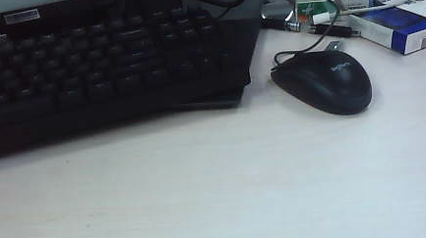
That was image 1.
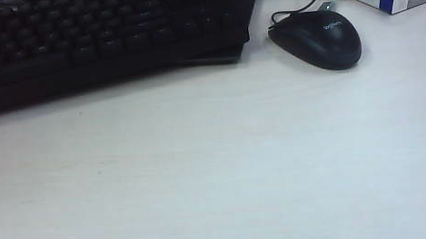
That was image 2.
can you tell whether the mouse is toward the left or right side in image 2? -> right
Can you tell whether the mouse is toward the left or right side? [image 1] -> right
